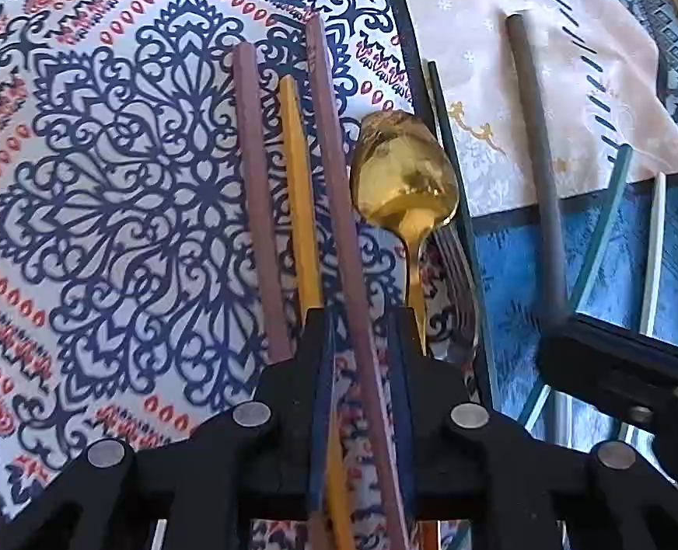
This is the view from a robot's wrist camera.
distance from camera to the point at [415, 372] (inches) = 3.7
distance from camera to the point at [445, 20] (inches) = 6.6
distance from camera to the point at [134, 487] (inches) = 2.7
